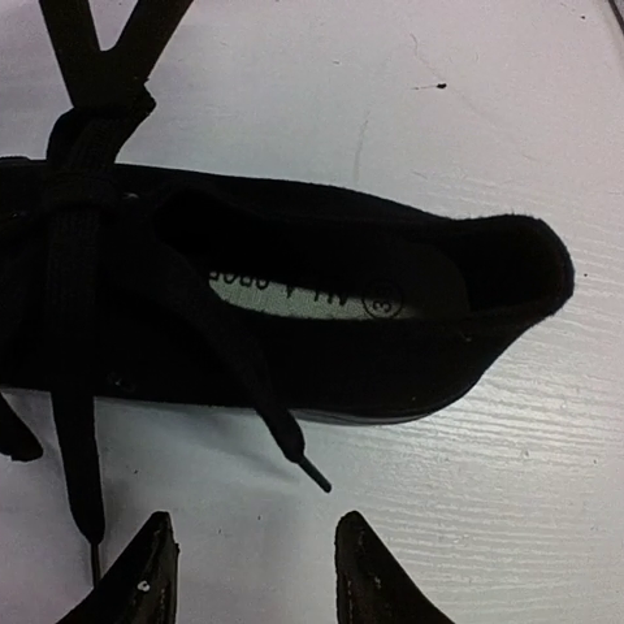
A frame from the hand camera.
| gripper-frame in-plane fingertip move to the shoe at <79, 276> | 4.0 centimetres left; 5.4 centimetres up |
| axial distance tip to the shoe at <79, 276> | 2.2 centimetres |
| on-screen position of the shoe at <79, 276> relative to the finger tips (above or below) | above |
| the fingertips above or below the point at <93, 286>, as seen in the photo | below |
